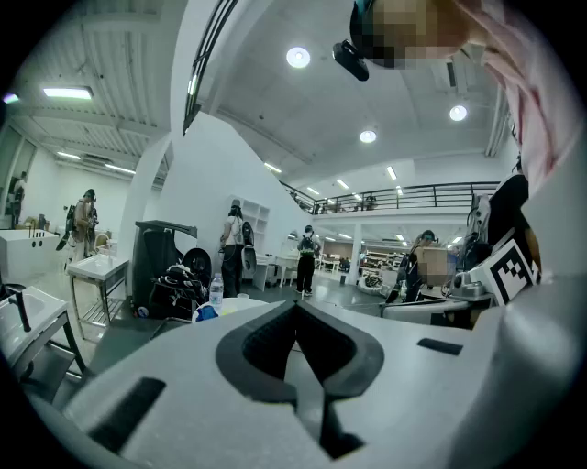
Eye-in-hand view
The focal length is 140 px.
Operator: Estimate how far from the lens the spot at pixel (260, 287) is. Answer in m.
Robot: 2.86 m
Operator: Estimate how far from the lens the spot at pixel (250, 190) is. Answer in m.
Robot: 3.04 m
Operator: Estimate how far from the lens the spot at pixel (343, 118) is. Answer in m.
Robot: 3.93 m
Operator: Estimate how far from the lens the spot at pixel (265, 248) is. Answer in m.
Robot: 3.31 m
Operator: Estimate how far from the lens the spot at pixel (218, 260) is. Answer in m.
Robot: 2.44 m
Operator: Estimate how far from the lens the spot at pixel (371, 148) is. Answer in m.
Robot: 4.73 m
